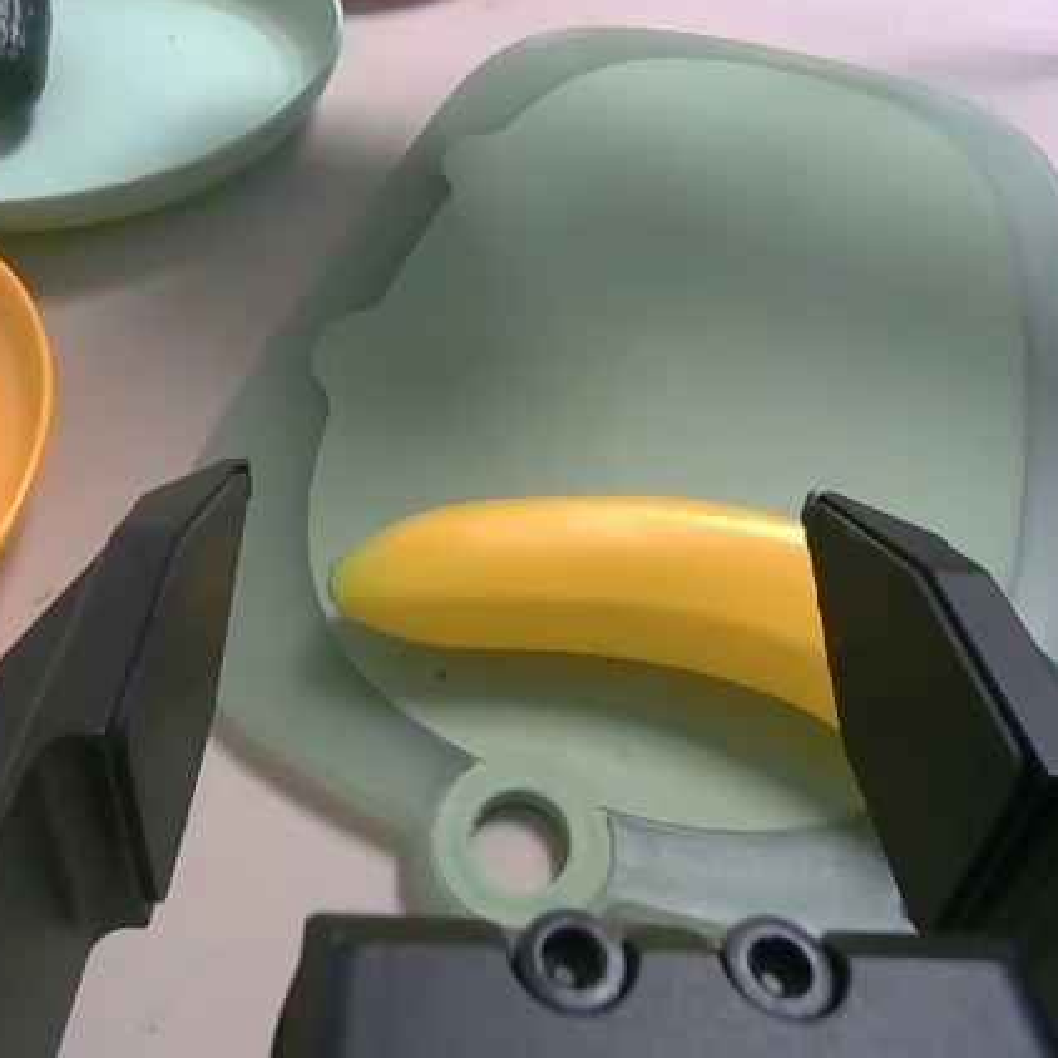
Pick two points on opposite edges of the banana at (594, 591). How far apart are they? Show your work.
Physical span ≈ 3.3 cm
Edges: (582, 652), (613, 498)
Span in the image = √((613 - 582)² + (652 - 498)²) = 157 px
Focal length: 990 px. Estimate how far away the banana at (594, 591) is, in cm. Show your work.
Distance from the camera = focal length · physical span / span in the image = 990 · 3.3 / 157 = 20.8 cm
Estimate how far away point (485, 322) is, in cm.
28.7
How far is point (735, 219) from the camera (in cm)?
32.0
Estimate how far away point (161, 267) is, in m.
0.306
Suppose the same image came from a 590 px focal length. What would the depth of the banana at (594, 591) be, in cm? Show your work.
Distance from the camera = focal length · physical span / span in the image = 590 · 3.3 / 157 = 12.4 cm
